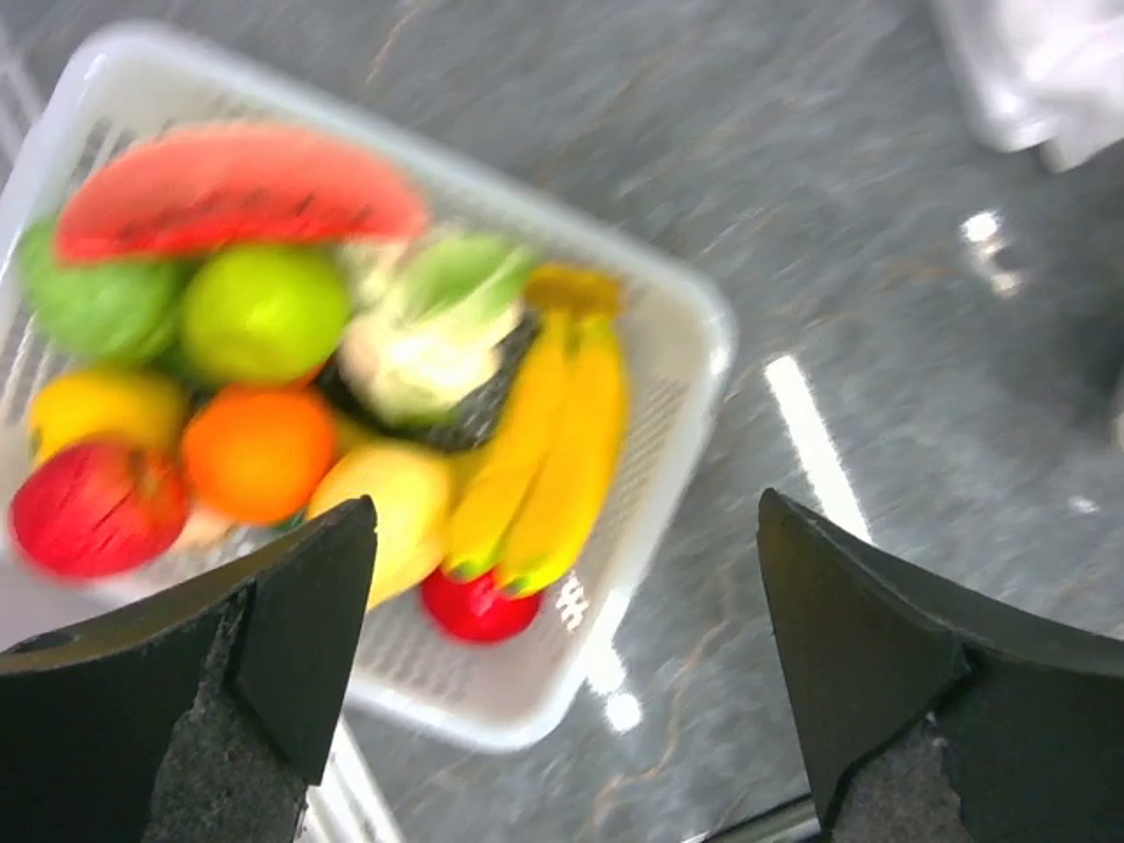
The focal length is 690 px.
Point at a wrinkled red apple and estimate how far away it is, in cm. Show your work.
Pixel: (102, 508)
Opposite edges: (68, 448), (128, 567)
Size in pixels = √((128 − 68)² + (567 − 448)²) = 133 px
True size ≈ 5.9 cm
Depth = focal length × true size / size in pixels = 690 × 5.9 / 133 = 30.6 cm
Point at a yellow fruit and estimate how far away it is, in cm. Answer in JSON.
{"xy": [134, 404], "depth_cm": 35.3}
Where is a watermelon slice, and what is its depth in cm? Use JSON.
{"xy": [208, 185], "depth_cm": 30.1}
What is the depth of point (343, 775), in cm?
46.3
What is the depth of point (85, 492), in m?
0.294
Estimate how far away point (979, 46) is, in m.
0.417
